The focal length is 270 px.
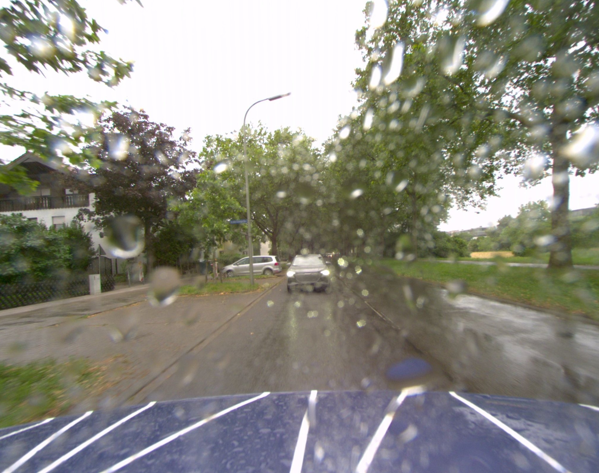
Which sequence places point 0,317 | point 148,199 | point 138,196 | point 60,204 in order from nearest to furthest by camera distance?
point 0,317
point 138,196
point 148,199
point 60,204

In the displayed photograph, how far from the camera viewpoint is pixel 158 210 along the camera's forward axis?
19.9 metres

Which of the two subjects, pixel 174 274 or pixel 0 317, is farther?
pixel 174 274

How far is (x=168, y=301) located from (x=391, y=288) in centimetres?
984

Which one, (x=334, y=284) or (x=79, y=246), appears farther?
(x=79, y=246)

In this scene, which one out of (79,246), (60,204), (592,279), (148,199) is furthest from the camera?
(60,204)

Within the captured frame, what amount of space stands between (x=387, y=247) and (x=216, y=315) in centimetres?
5837

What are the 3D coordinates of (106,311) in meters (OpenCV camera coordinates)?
(-6.58, 2.59, 9.49)

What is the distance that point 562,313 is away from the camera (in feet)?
19.0

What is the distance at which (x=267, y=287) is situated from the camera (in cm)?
1386

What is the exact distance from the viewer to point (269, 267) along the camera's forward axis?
816 inches

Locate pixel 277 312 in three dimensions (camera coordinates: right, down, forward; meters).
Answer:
(-0.64, 2.31, 8.04)

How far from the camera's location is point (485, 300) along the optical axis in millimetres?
8142

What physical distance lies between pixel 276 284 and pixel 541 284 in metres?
11.9

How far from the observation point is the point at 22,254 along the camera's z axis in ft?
41.1

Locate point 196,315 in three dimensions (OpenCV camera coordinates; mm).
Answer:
(-3037, 2375, 8050)

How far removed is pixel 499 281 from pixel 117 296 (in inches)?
685

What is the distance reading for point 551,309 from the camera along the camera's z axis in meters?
6.13

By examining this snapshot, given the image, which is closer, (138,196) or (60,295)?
(60,295)

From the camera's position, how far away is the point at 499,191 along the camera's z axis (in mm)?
24022

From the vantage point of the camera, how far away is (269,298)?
10780 millimetres

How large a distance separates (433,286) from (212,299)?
386 inches

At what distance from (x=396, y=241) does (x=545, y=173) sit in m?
41.3
